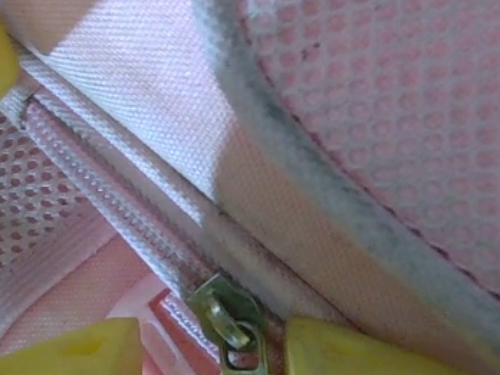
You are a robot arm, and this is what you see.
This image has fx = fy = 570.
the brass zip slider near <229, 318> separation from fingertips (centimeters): 1.2
